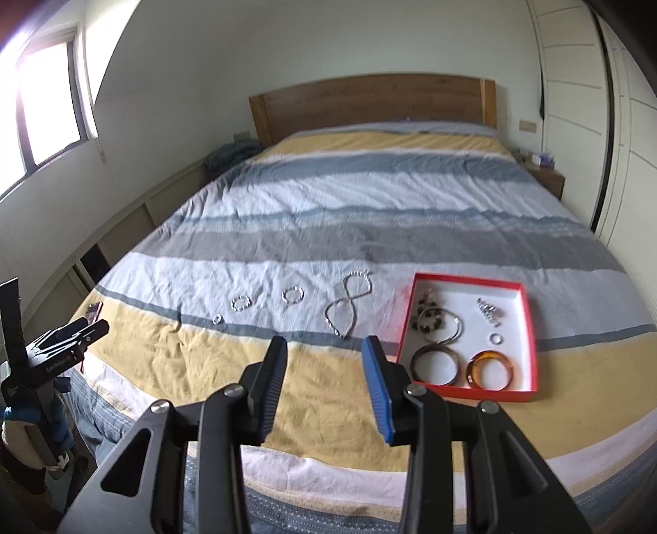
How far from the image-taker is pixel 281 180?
3.494 feet

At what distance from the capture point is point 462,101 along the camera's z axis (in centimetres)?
123.8

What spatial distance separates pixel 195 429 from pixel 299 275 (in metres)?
0.455

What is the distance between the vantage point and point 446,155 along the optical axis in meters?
1.058

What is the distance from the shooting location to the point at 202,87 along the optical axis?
4.963 ft

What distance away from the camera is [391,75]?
127.0cm

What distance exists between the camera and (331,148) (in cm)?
130.8

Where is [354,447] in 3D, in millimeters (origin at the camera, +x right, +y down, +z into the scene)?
(35, 205, 253)

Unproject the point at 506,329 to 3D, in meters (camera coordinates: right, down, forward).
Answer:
(0.294, 0.085, 0.326)

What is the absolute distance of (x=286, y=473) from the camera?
232 millimetres

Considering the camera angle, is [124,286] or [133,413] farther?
[124,286]

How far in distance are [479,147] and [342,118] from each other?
0.969 metres

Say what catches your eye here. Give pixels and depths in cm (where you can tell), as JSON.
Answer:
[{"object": "small ring", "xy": [217, 318]}, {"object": "tripod clamp", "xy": [53, 349]}, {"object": "silver necklace", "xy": [349, 304]}, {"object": "wooden headboard", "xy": [370, 103], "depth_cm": 143.9}, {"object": "red-rimmed white tray", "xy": [530, 329], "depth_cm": 27.8}]

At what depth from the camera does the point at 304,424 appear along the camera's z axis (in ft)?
0.927

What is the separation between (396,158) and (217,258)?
0.921 metres

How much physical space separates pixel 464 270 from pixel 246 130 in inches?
80.62

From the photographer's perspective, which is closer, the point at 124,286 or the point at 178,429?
the point at 178,429

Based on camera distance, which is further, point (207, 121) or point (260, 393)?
point (207, 121)
